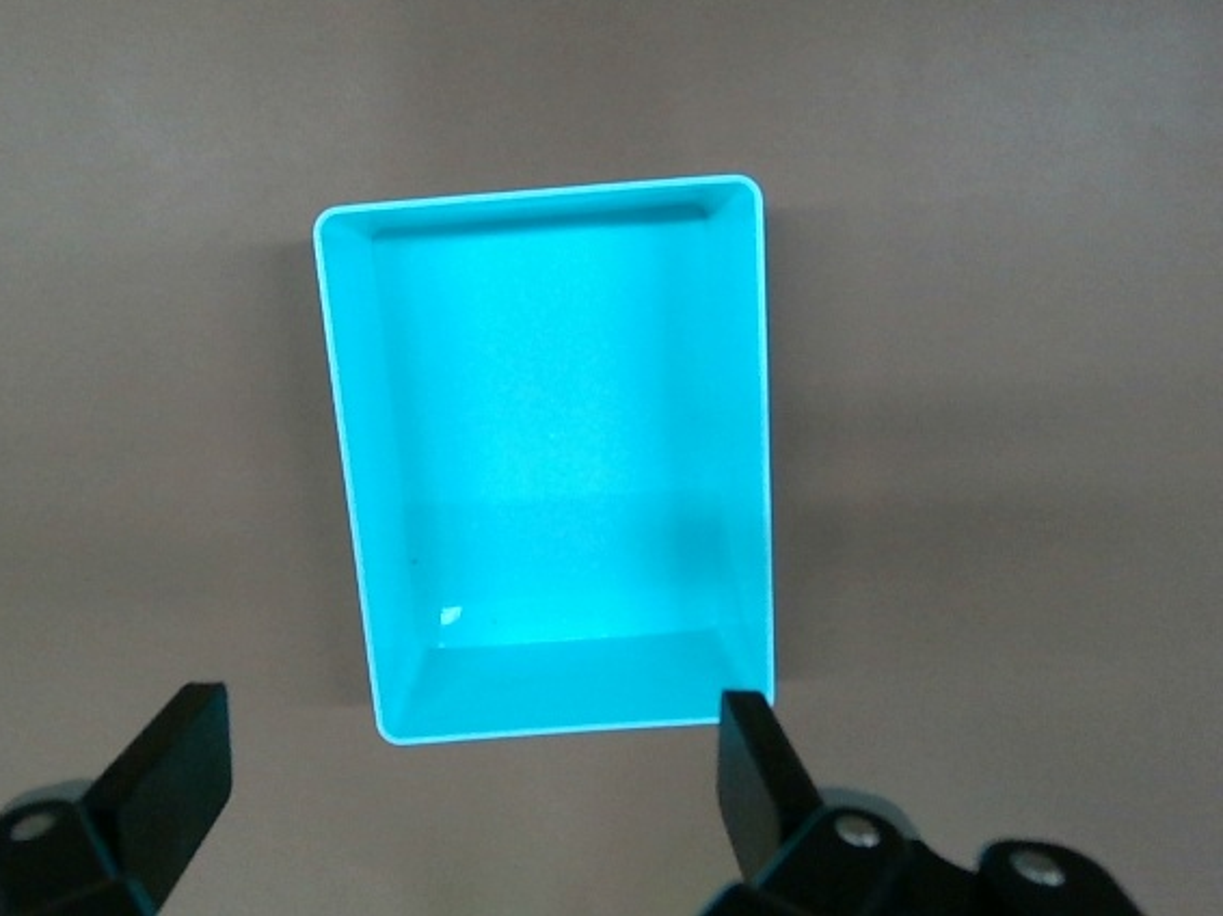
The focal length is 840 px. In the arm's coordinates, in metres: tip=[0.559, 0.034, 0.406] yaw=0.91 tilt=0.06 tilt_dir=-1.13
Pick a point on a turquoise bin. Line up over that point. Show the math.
Turquoise bin: pixel (547, 355)
Going straight down, the gripper lands at: (529, 393)
Offset right in the image ≈ 0.012 m
Offset up in the image ≈ 0.026 m
Image right, in the arm's axes = (cos(yaw), sin(yaw)) = (cos(0.91), sin(0.91)) = (0.614, 0.790)
Image up, in the arm's axes = (-sin(yaw), cos(yaw)) = (-0.790, 0.614)
Move = offset right × image right + offset up × image up = 0.012 × (0.614, 0.790) + 0.026 × (-0.790, 0.614) = (-0.013, 0.025) m
Goal = tip + move = (0.559, 0.034) + (-0.013, 0.025) = (0.546, 0.059) m
Length of the move = √((-0.013)² + 0.025²) = 0.028 m
Lined up already (within 0.02 m)? 0.028 ≥ 0.02, so no
